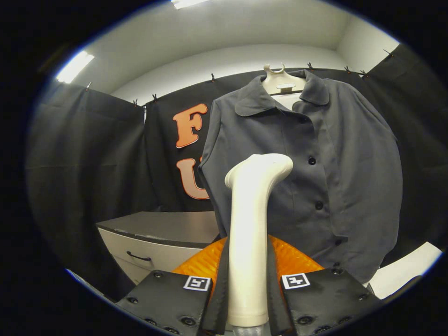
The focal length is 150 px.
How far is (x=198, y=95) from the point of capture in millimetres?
1132

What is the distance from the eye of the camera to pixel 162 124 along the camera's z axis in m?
1.19

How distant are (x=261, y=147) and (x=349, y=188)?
0.21 metres

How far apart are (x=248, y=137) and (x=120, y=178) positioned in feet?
3.33

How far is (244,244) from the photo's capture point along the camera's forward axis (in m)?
0.10

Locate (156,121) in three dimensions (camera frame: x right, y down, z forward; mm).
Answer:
(-605, -466, 1209)

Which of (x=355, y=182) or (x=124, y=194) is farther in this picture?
(x=124, y=194)

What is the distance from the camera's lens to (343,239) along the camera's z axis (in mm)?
206

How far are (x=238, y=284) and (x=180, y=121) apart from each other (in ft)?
4.00

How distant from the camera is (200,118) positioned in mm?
1070

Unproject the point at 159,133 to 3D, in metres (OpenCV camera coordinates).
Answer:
(-0.551, -0.325, 1.191)

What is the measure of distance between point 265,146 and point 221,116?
0.15 metres

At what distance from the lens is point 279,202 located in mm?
274

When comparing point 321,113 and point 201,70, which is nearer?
point 321,113

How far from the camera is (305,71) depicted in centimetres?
29.6

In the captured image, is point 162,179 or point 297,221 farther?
point 162,179

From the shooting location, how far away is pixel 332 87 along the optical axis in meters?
0.27

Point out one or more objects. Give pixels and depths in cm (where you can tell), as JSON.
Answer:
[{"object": "dark grey button-up shirt", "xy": [341, 154], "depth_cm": 24.3}, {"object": "white garment steamer", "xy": [249, 224], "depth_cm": 11.0}, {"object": "low grey cabinet", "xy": [154, 243], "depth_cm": 34.8}, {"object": "white hanger", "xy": [282, 80]}]
